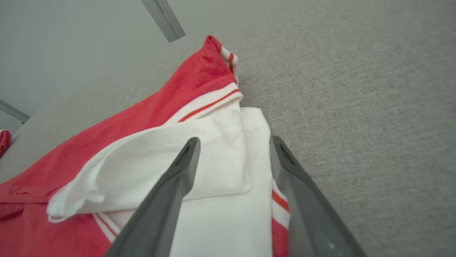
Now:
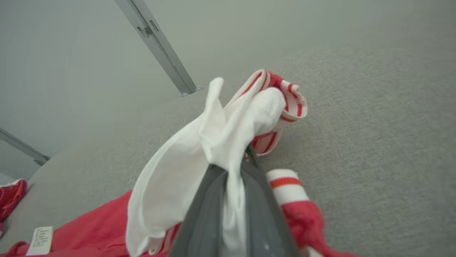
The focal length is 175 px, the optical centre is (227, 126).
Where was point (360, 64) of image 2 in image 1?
out of view
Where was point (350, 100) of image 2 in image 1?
[363, 18]
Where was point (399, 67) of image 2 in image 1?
out of view
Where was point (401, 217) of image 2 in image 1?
[418, 119]
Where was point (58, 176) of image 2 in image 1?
[42, 124]
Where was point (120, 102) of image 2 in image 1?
[106, 57]
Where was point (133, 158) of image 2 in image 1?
[119, 95]
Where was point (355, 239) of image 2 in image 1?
[366, 142]
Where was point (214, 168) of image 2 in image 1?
on the gripper
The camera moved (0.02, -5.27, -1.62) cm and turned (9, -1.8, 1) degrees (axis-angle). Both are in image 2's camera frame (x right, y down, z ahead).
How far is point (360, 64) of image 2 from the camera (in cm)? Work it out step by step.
Same point in image 1: out of view, so can't triangulate
Estimated depth ≈ 22.8 cm
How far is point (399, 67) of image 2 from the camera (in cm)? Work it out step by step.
Same point in image 1: out of view, so can't triangulate
Estimated depth ≈ 19.9 cm
